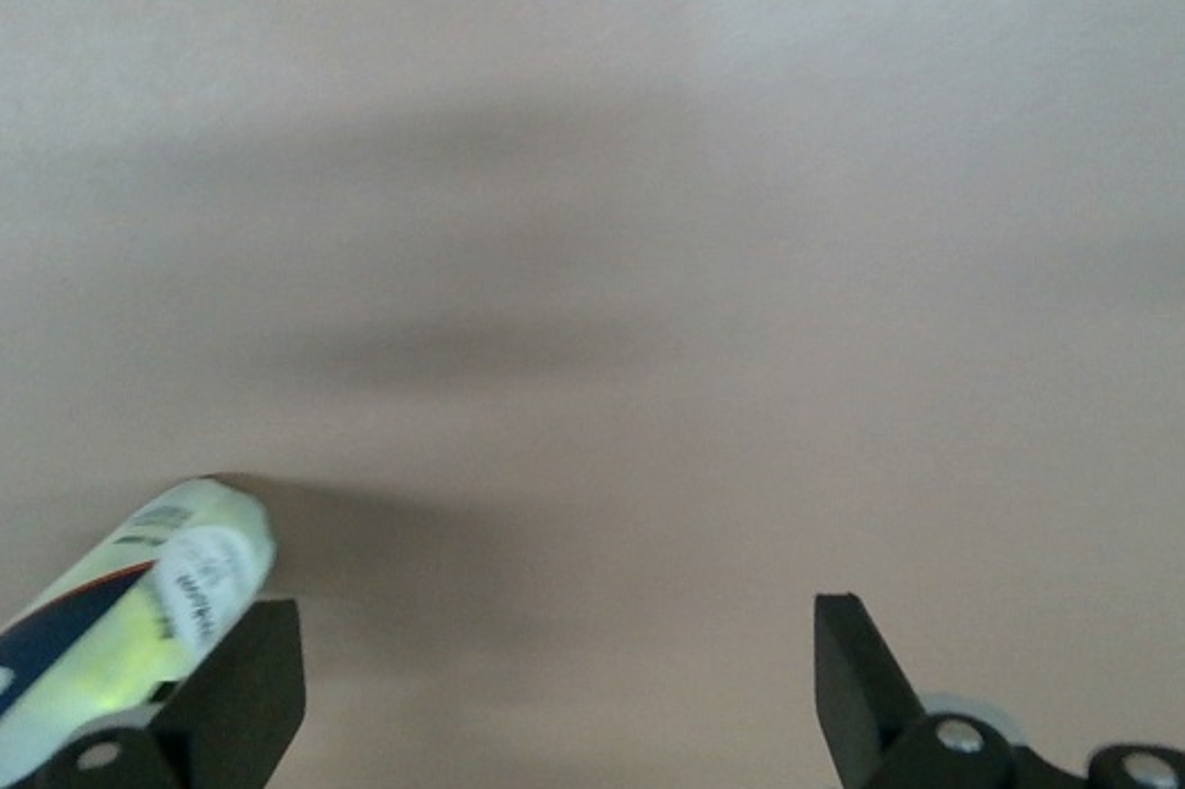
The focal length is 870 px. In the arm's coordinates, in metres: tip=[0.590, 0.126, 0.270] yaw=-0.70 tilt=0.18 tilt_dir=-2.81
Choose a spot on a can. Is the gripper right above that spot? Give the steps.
Can: at (109, 632)
Spot straight below the gripper: (638, 272)
Error right in the picture ≈ -0.212 m
Error up in the picture ≈ -0.125 m
Picture right, in the arm's axes = (cos(yaw), sin(yaw)) = (cos(-0.70), sin(-0.70)) = (0.765, -0.644)
Picture up, in the arm's axes = (-sin(yaw), cos(yaw)) = (0.644, 0.765)
Move = error right × picture right + error up × picture up = -0.212 × (0.765, -0.644) + (-0.125) × (0.644, 0.765) = (-0.243, 0.041) m
New position = tip + move = (0.590, 0.126) + (-0.243, 0.041) = (0.347, 0.167) m
Distance to move = √((-0.243)² + 0.041²) = 0.246 m
Lined up (within 0.02 m)? 0.246 ≥ 0.02, so no
